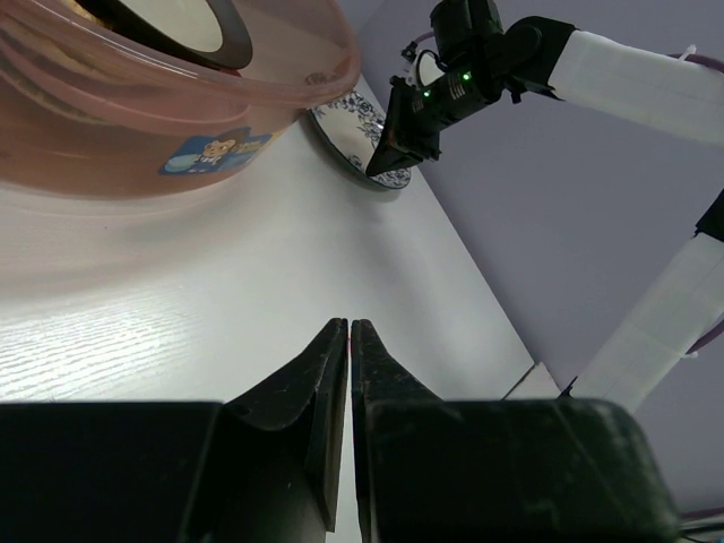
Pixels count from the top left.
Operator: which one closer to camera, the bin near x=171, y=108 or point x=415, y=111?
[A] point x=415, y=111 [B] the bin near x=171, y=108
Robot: B
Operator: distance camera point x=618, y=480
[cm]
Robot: 3.1 cm
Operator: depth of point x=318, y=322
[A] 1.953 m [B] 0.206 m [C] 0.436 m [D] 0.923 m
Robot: C
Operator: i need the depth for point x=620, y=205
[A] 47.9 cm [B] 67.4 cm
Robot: B
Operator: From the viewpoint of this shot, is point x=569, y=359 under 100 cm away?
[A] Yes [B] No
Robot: A
